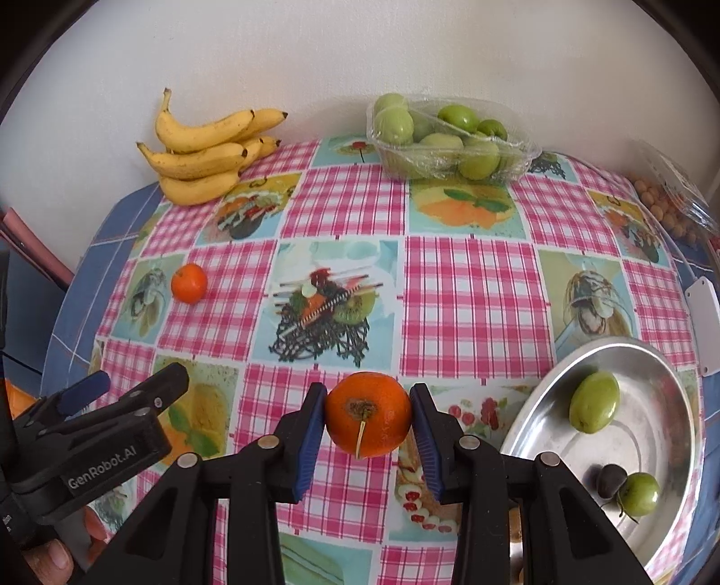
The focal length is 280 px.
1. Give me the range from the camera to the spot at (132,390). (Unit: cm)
About 9.0 centimeters.
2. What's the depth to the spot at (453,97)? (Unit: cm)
That's 25.8 centimeters.
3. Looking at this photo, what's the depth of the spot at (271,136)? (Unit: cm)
Estimated at 33.5 centimeters.
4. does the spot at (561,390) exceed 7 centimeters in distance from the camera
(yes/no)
Yes.
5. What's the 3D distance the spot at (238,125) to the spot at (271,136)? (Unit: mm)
Roughly 79 millimeters.
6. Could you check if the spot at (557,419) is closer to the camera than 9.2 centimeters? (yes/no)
No.
